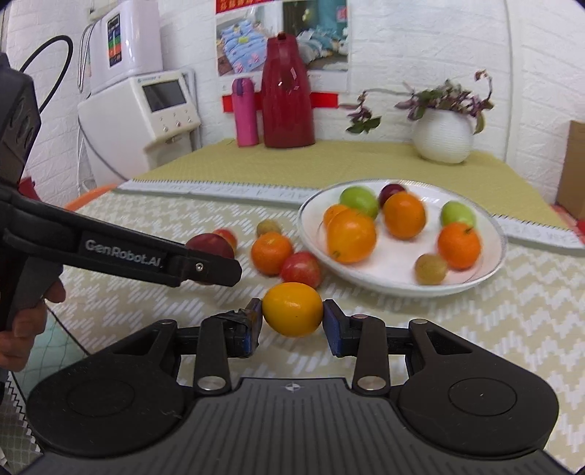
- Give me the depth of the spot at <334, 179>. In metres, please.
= 0.427
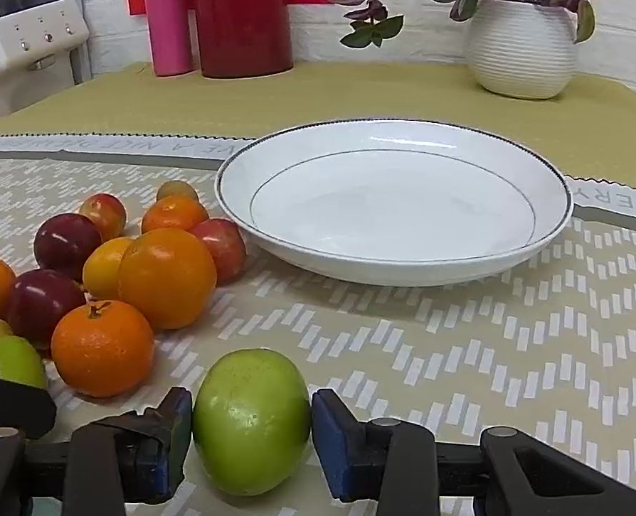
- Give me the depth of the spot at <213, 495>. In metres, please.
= 0.159
